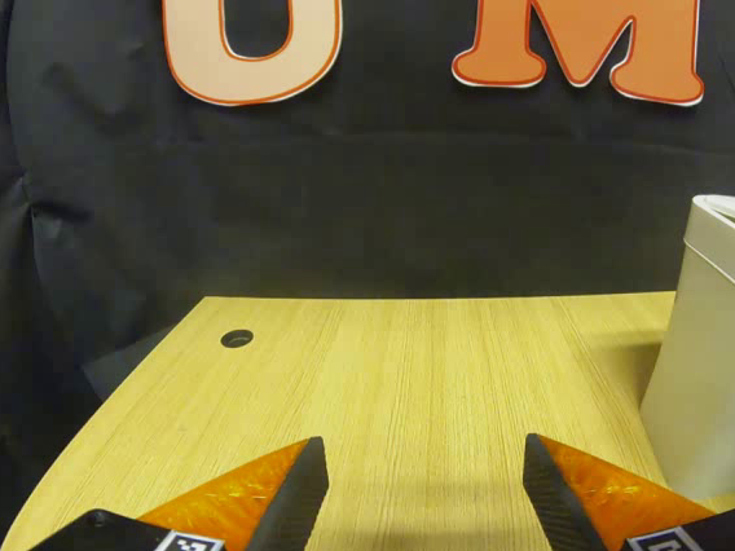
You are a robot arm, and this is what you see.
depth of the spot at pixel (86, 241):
41.1 centimeters.
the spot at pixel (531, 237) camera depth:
35.2 centimeters.
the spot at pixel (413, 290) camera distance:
40.9 centimeters.
